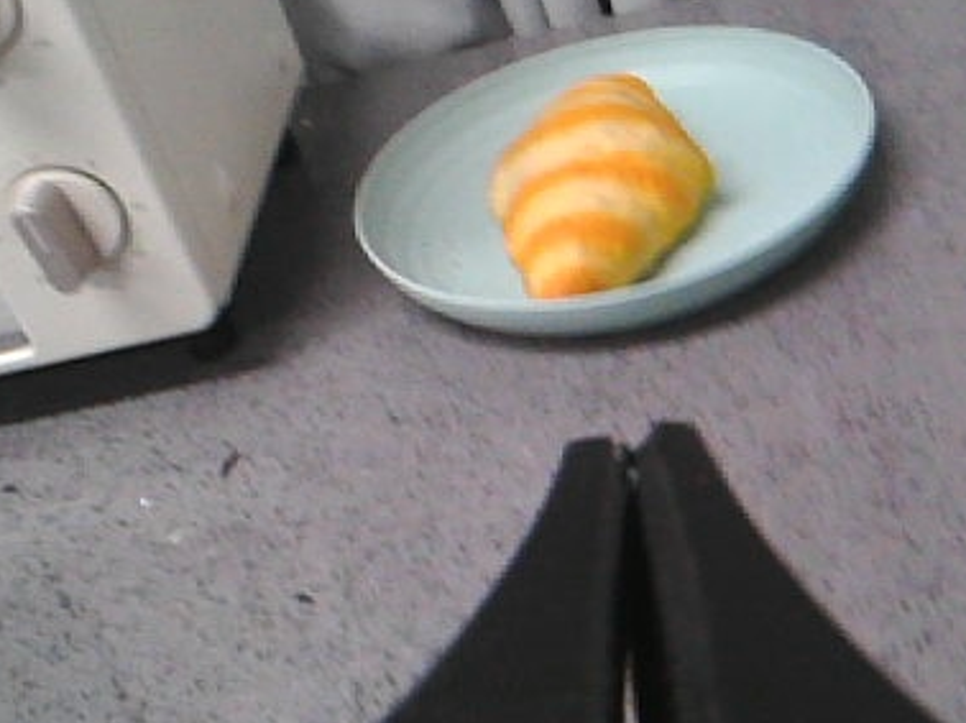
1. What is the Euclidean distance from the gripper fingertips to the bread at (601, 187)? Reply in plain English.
The gap is 313 millimeters.
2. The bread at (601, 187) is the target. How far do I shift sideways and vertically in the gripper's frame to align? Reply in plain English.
Aligning the claw with the bread at (601, 187) in the gripper's frame takes 8 millimeters left and 80 millimeters down.
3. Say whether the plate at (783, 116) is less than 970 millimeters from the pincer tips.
yes
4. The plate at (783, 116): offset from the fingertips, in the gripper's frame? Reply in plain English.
It's 64 millimeters right, 80 millimeters down and 383 millimeters forward in the gripper's frame.
